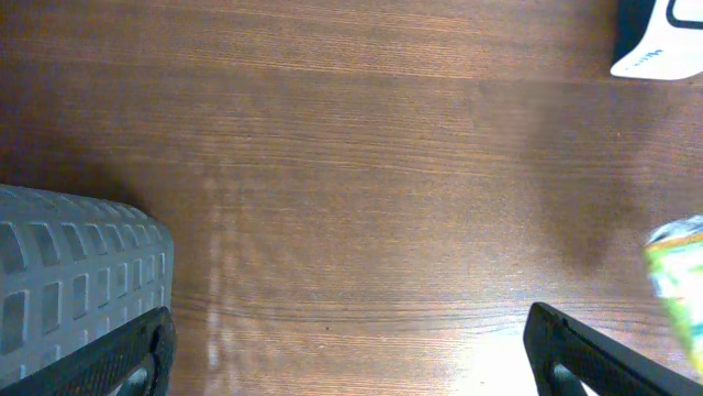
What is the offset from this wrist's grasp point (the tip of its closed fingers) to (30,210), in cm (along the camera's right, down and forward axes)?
(-18.0, -2.7, 10.2)

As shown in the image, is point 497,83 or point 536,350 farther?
point 497,83

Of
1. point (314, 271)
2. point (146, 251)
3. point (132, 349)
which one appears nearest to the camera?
point (132, 349)

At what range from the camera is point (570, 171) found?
385 mm

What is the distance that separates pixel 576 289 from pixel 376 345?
8.82 inches

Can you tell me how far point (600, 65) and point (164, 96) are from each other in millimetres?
478

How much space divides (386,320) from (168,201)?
0.868ft

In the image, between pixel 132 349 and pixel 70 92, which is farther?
pixel 70 92

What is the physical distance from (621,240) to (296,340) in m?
0.367

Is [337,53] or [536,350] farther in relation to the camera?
[337,53]

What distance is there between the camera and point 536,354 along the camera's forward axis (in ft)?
0.289

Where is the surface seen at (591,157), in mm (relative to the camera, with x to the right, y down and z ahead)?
(260, -45, 386)

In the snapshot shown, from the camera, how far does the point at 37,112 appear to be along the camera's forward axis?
15.01 inches

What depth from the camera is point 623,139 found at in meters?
0.387

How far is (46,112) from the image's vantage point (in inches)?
15.02

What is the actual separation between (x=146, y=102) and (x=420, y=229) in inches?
12.79

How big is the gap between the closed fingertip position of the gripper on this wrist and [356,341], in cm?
30.6

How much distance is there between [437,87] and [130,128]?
33.6 cm

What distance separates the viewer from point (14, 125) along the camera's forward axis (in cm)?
38.1

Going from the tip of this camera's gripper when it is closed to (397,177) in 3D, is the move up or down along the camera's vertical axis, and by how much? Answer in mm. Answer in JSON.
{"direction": "up", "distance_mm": 57}

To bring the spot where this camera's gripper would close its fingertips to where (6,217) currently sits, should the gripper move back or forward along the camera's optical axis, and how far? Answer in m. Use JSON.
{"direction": "forward", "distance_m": 0.083}

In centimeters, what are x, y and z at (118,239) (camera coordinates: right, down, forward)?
(-17.5, 3.0, 26.3)

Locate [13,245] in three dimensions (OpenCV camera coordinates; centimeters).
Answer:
(-16.6, 2.3, 17.3)

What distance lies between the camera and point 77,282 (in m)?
0.212

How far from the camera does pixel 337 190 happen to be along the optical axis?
1.254 feet

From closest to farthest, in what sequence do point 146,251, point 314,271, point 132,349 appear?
1. point 132,349
2. point 146,251
3. point 314,271

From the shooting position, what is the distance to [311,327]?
0.378m
